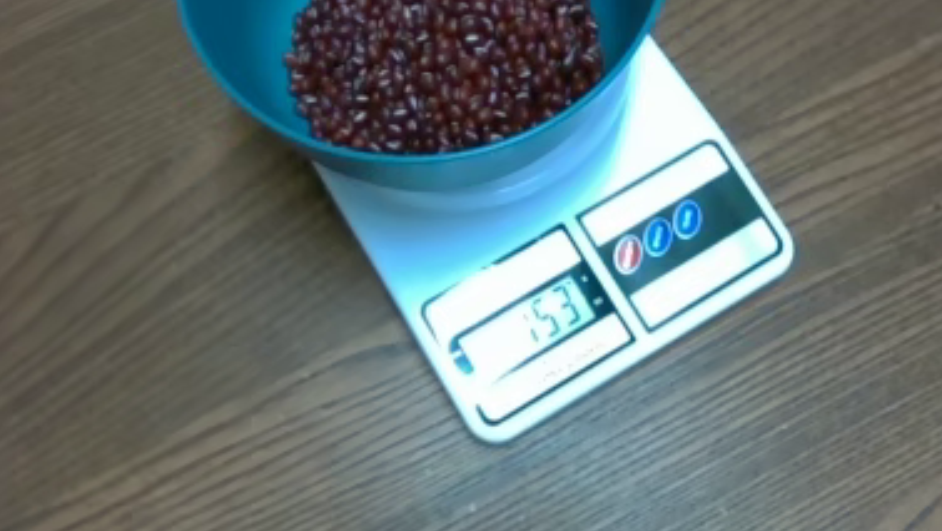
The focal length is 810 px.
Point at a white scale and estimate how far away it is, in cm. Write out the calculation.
Location: (554, 267)
Edges: (402, 311), (716, 126)
Span in the image = √((716 - 402)² + (311 - 126)²) = 364 px
Actual span ≈ 15.1 cm
Distance = focal length × actual span / span in the image = 810 × 15.1 / 364 = 33.6 cm
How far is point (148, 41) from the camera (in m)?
0.38
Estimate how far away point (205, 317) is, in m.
0.34
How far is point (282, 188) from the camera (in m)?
0.36
